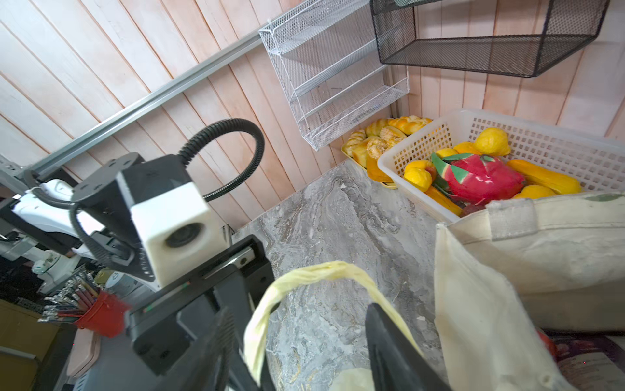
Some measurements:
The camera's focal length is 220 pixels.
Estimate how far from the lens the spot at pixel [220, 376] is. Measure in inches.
3.1 inches.

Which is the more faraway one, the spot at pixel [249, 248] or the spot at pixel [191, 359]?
The spot at pixel [249, 248].

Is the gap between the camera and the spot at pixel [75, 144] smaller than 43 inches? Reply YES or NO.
YES.

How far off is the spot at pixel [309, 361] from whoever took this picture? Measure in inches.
15.8 inches.

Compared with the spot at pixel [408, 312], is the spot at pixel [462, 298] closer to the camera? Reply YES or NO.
YES.

